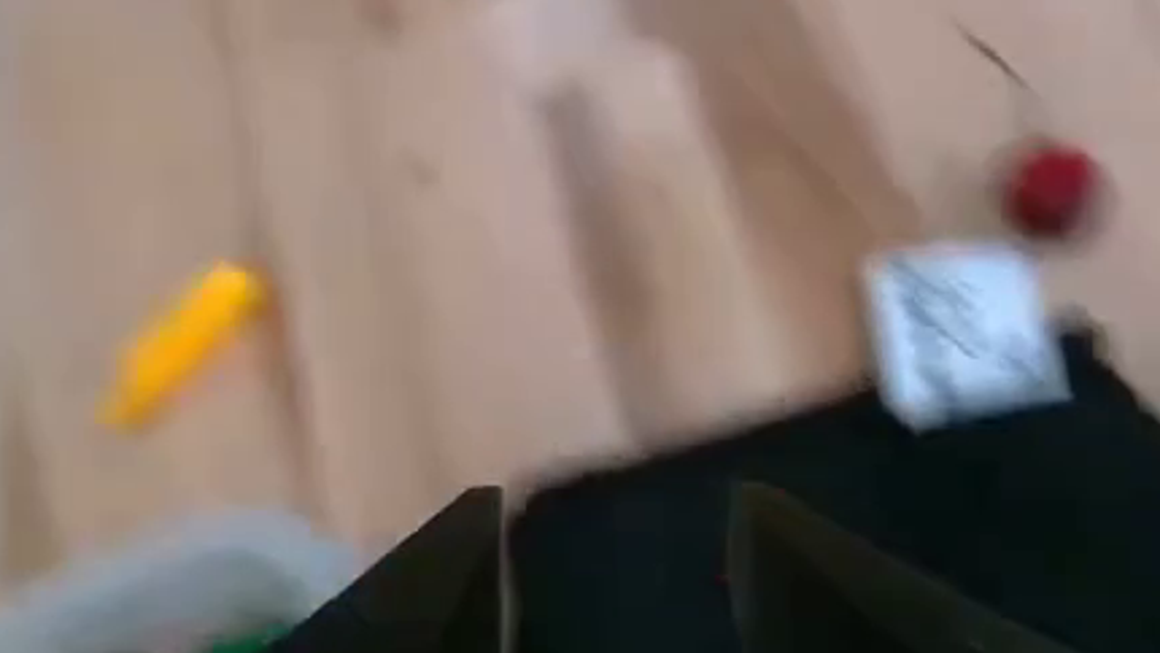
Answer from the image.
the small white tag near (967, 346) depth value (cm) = 20.5
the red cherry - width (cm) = 2.0
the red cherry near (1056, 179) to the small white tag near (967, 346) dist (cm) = 4.4
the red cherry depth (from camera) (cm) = 20.2
